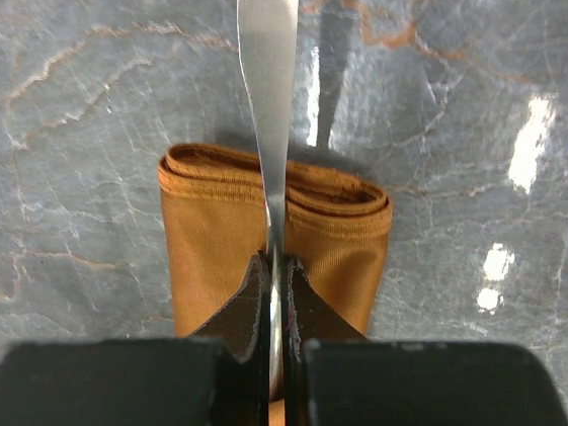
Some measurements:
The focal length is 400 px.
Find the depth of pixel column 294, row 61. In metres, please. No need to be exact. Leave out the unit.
0.13
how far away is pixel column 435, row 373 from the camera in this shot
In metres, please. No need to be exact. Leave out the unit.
0.03
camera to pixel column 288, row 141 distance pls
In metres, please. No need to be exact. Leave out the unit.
0.14
